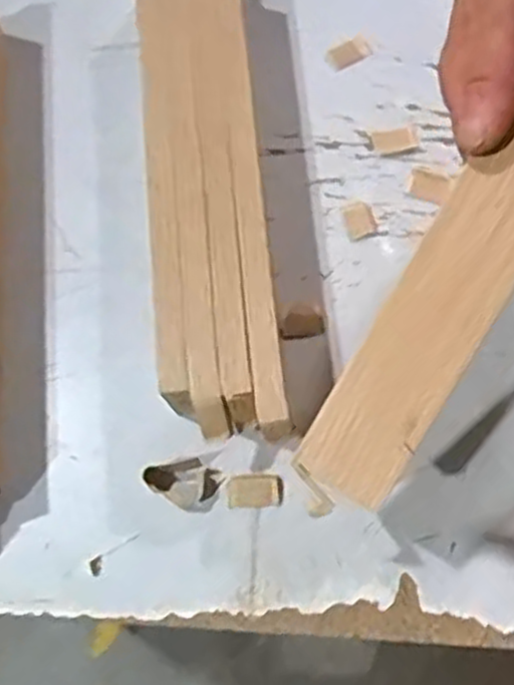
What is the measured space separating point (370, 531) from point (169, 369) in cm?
13.7

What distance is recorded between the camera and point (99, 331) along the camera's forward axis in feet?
1.554

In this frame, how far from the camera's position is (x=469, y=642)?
0.391 m

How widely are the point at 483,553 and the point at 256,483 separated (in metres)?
0.129

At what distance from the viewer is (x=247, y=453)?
0.435 m

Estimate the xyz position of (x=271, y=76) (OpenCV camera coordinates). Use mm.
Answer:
(13, -174, 526)

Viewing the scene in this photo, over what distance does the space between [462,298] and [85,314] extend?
0.238m

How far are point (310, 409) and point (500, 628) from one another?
0.523 ft

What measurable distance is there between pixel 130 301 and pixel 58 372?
5.8 centimetres

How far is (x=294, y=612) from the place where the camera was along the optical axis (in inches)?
15.95

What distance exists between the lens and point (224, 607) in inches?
16.19

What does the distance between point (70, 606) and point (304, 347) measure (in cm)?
18.7

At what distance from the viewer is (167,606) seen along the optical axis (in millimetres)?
413

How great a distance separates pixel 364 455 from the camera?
34.6 centimetres

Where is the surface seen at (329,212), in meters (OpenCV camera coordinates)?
(0.047, -0.079, 0.481)

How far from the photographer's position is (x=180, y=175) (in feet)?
1.450

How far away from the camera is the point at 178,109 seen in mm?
455

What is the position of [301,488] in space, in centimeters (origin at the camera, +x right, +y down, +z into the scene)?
(2.6, 8.1, 42.4)
